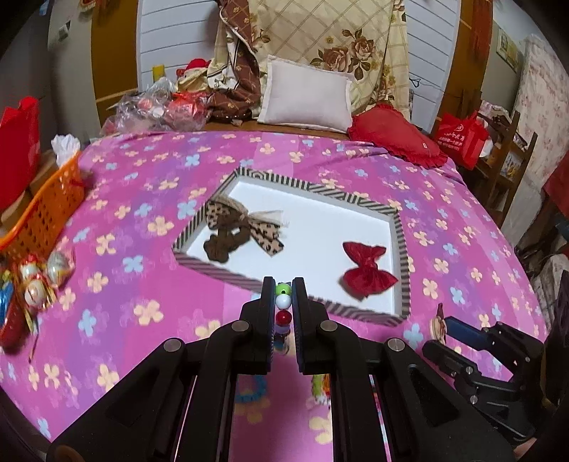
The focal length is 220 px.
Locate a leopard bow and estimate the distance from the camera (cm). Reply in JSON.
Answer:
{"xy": [245, 227], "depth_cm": 32.5}

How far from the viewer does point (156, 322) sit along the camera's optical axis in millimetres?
230

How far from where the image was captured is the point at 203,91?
0.763 m

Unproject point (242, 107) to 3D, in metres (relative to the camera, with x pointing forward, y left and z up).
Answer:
(0.753, 0.155, 0.492)

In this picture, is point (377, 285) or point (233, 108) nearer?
point (377, 285)

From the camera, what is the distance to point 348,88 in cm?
86.8

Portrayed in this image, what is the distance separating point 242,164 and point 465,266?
567 mm

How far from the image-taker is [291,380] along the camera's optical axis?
0.205 m

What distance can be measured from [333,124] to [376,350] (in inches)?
36.30

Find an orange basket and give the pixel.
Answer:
(43, 210)

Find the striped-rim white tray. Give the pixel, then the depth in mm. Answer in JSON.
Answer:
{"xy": [402, 249], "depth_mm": 319}

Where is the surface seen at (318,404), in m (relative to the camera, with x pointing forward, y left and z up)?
(0.185, -0.040, -0.190)

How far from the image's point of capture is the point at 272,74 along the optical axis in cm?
80.2

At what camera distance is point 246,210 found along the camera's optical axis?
0.337m

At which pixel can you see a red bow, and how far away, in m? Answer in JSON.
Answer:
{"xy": [366, 270], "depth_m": 0.290}

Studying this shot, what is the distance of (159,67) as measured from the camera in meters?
0.729

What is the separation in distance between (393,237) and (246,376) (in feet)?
1.081

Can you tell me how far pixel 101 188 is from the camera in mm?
395

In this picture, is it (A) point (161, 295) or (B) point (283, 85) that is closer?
(A) point (161, 295)

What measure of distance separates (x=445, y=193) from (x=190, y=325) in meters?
0.741

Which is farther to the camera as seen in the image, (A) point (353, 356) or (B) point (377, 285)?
(B) point (377, 285)
